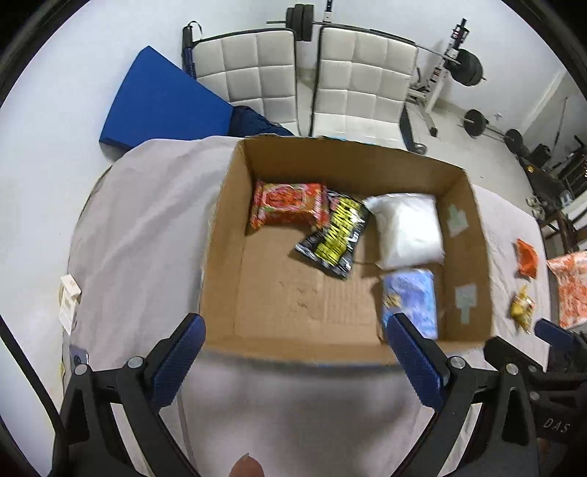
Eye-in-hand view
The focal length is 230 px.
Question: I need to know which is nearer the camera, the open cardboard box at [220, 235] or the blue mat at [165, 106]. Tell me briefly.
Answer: The open cardboard box, it seems.

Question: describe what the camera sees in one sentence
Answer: An open cardboard box with a few snack-style packets in it sits on a pale cloth-covered table, with robot gripper parts at the bottom edge and chairs and weights behind.

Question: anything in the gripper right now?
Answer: No, nothing

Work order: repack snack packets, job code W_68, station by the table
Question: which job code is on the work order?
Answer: W_68

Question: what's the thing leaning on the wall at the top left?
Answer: It's a blue panel that looks like a mat.

